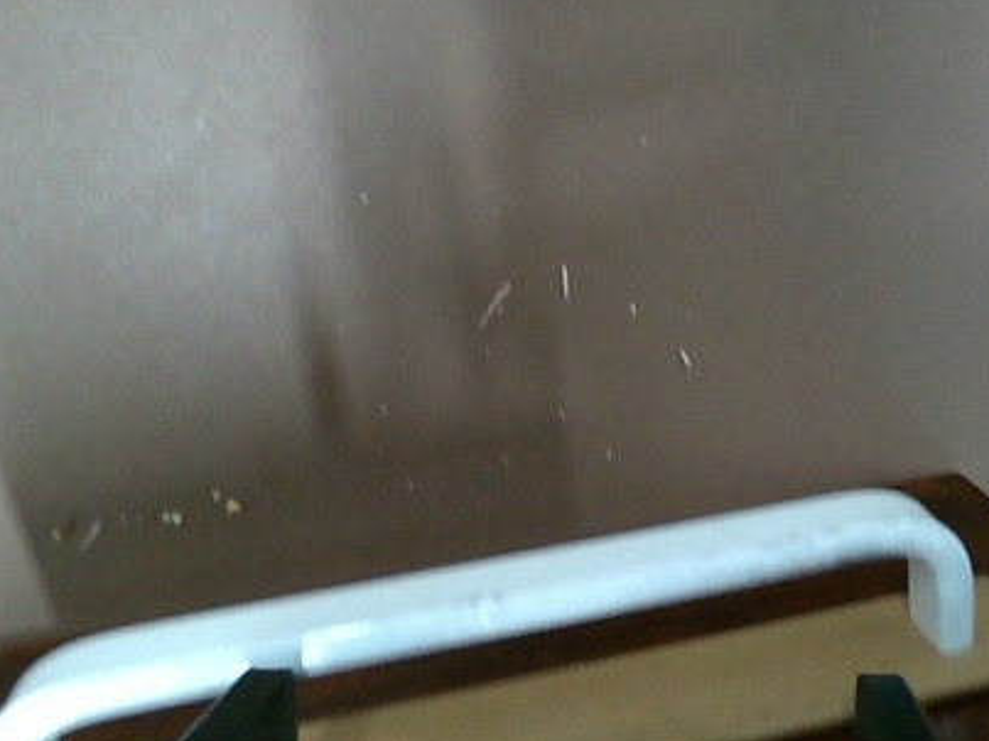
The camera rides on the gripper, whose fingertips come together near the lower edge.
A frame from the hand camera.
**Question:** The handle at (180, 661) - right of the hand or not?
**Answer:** no

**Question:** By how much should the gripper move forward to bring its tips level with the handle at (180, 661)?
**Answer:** 3 cm

